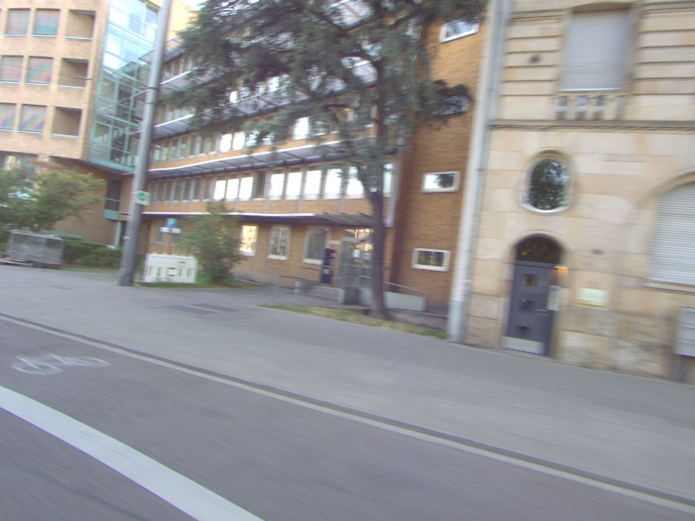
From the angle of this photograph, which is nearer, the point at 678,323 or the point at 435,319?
the point at 678,323

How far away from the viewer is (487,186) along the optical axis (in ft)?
35.0

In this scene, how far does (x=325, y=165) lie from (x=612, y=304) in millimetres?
7318

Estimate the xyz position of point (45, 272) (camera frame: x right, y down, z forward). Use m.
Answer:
(-10.87, 0.41, 16.00)

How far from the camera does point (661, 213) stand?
31.7 ft

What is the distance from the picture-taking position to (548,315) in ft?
34.0

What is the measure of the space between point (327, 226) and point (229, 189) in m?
9.66

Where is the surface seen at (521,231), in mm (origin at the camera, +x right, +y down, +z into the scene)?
(4266, -688, 10300)

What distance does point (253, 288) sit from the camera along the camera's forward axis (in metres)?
19.7

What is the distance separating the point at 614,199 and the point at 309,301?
10165 millimetres

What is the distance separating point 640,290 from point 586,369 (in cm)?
217

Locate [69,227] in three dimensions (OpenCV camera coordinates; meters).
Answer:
(-22.00, -2.49, 35.14)

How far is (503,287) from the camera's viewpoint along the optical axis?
1056 cm

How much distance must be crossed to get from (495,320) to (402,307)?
5483 mm

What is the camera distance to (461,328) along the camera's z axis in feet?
34.9

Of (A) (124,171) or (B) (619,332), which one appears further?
(A) (124,171)

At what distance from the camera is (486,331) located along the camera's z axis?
1033 centimetres

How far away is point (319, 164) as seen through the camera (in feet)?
33.5

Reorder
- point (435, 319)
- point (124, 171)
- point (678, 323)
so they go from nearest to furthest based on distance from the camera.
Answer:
point (678, 323), point (435, 319), point (124, 171)

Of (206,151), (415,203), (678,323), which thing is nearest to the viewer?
(678,323)

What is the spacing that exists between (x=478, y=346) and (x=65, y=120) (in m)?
36.0

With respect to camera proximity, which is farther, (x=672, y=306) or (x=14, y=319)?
(x=672, y=306)

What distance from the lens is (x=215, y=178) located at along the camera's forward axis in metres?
28.5
